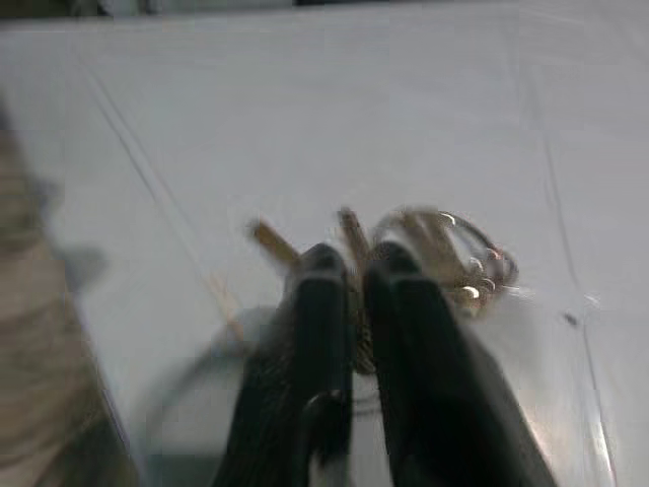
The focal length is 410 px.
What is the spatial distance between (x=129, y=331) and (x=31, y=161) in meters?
0.078

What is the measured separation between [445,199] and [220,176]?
86mm

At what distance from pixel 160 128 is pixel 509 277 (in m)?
0.141

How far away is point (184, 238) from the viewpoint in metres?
0.127

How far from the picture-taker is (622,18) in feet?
1.287

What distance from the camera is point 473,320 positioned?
12.2 centimetres

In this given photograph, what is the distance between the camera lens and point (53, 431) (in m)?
0.093

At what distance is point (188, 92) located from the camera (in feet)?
0.596

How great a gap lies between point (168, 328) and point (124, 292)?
1.7 centimetres

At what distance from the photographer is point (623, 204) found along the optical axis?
17.9 cm

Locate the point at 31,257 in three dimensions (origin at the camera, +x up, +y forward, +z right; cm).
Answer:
(-0.4, 11.7, -8.3)

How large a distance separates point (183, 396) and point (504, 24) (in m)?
0.353

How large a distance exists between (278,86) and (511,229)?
4.90 inches

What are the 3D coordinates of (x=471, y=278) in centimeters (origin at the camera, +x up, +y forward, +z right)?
(-1.2, 13.3, 4.7)

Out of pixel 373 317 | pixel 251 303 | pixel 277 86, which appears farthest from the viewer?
pixel 277 86

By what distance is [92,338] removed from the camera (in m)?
0.102

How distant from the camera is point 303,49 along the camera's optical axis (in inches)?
9.10

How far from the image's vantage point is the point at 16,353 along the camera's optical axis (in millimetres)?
102

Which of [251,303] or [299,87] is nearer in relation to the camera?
[251,303]

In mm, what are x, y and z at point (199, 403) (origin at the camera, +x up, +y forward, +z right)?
(-38, 96, -29)

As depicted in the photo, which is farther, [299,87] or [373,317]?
[299,87]

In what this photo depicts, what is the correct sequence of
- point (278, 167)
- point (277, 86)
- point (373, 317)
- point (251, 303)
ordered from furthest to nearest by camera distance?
1. point (277, 86)
2. point (278, 167)
3. point (251, 303)
4. point (373, 317)

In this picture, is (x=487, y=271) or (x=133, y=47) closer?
(x=487, y=271)
